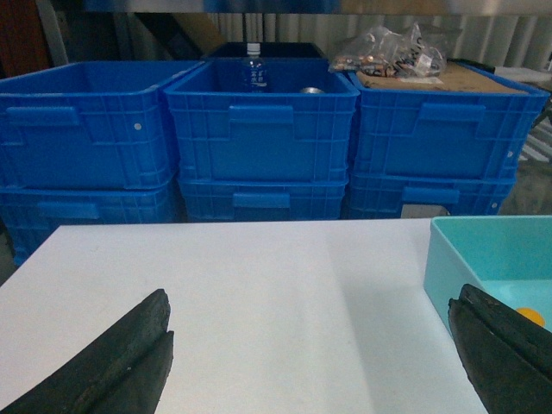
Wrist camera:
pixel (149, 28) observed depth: 1.25 meters
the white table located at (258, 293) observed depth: 0.46 meters
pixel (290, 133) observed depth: 0.58 meters
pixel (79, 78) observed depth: 0.80 meters
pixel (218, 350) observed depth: 0.38 meters
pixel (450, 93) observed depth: 0.59 meters
